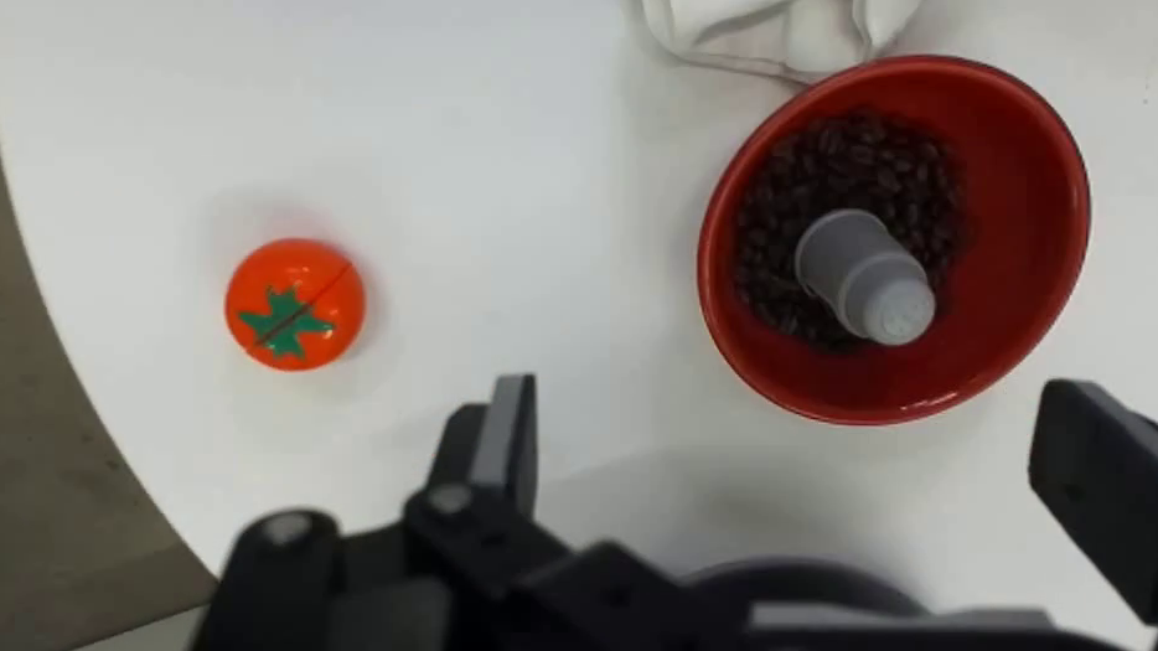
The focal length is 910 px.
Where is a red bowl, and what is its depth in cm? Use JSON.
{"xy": [1014, 232], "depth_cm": 41.2}
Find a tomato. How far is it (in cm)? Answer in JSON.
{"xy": [294, 306], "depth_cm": 38.7}
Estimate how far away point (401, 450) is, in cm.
46.7
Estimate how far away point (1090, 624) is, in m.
0.56
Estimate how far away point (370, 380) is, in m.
0.45
